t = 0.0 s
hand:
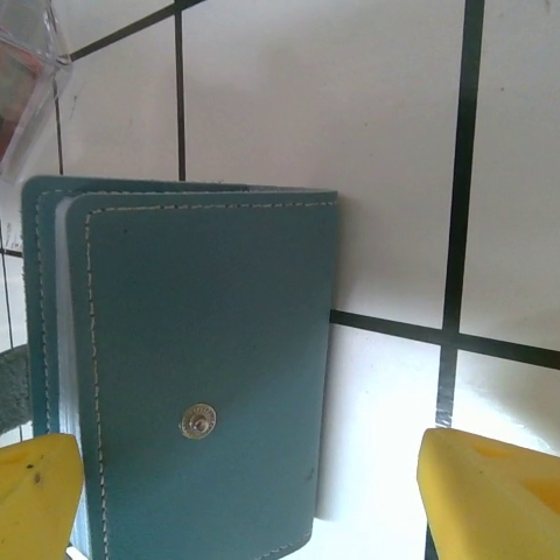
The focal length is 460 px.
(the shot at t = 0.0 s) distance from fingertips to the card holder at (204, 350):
2.6 centimetres
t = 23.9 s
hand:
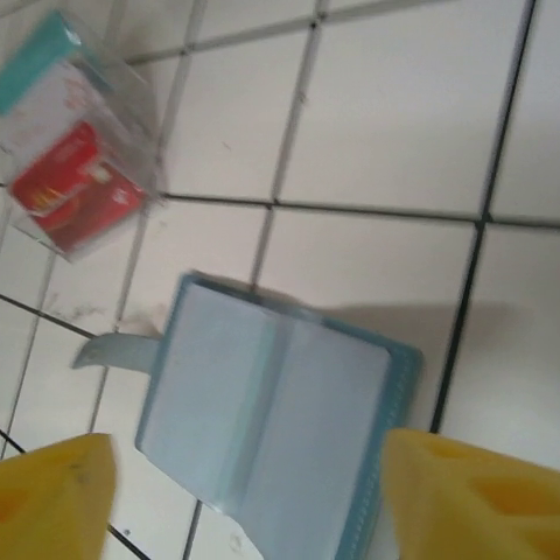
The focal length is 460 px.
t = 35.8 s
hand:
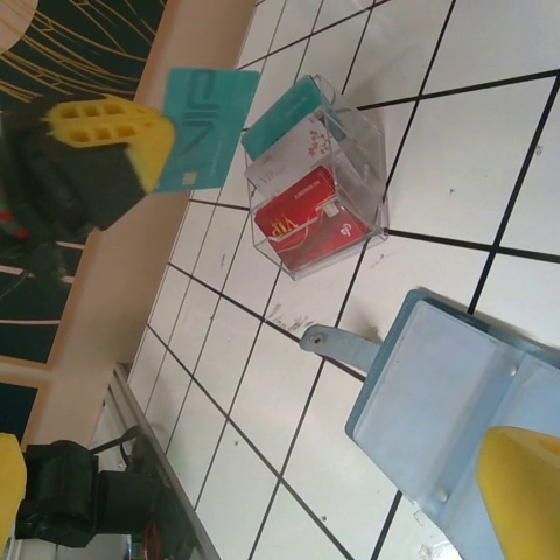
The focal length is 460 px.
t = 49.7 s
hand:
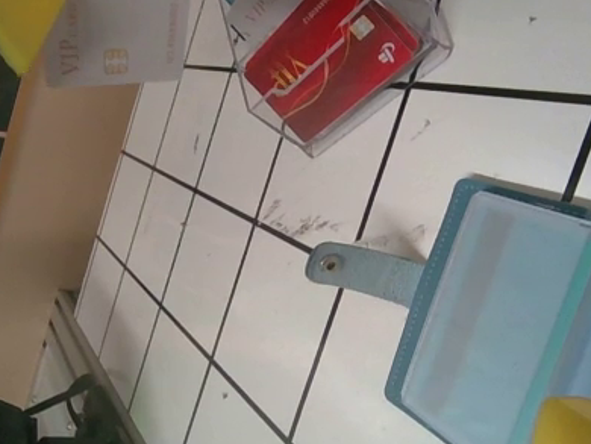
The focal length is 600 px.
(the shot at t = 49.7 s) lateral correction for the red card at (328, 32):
right
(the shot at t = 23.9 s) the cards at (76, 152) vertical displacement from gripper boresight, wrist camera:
2.0 centimetres up
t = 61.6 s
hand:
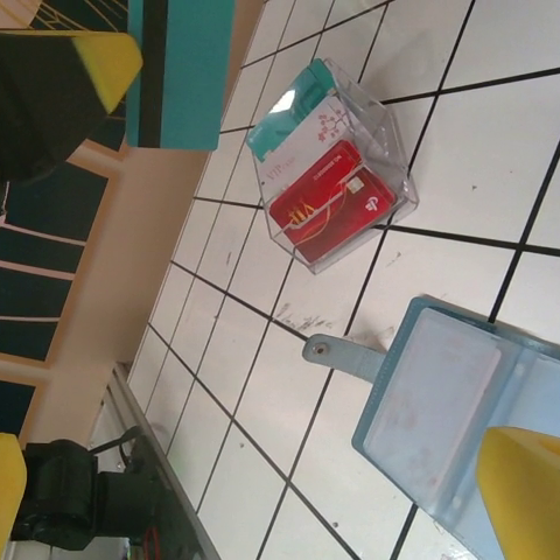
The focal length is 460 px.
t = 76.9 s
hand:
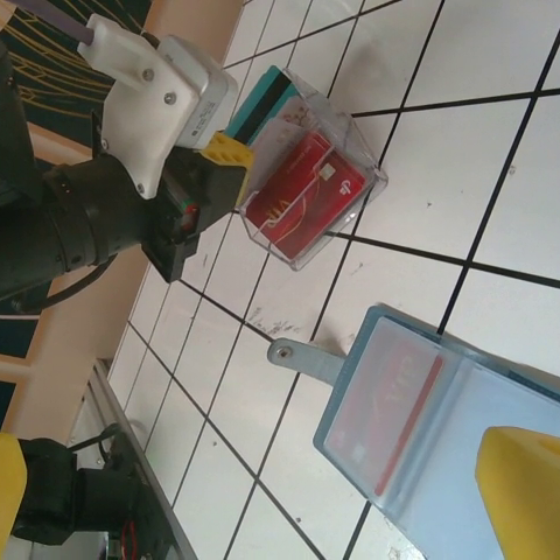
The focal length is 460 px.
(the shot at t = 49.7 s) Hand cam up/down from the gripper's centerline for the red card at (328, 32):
up
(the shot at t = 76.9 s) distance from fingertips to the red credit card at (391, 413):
19.3 centimetres
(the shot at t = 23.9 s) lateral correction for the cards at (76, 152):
10.1 centimetres left
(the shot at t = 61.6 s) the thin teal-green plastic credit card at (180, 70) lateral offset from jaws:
3.4 centimetres left
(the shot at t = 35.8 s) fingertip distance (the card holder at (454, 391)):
18.1 centimetres
